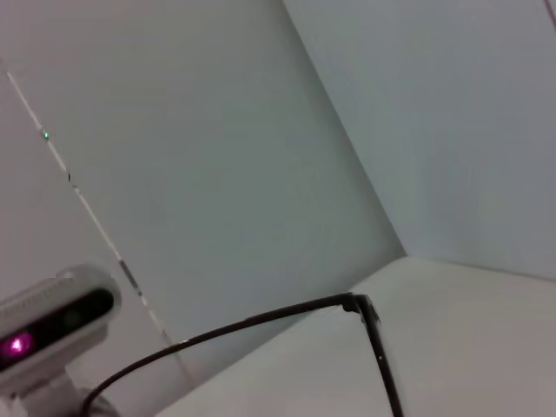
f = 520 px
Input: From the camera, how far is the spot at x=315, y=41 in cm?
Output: 76.0
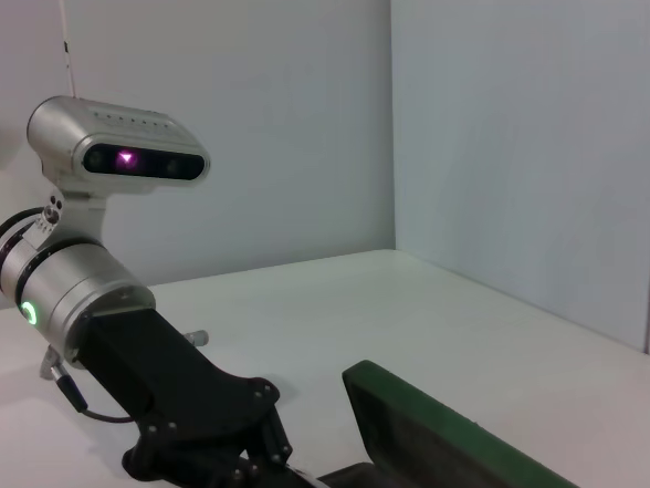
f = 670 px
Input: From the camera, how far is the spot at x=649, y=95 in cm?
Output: 52.0
